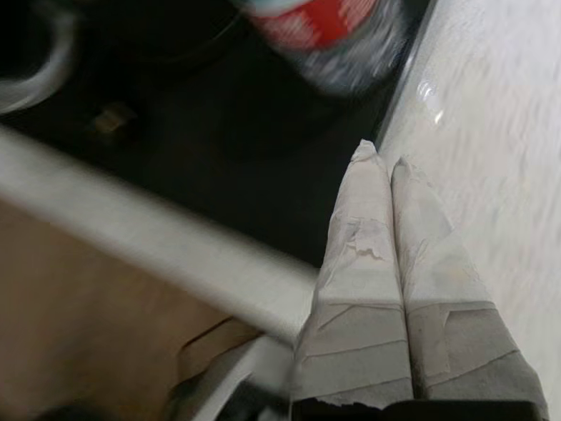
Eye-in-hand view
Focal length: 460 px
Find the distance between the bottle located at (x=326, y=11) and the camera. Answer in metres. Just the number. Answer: 0.185
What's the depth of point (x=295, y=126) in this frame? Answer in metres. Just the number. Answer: 0.280
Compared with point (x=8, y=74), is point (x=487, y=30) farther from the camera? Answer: Nope.
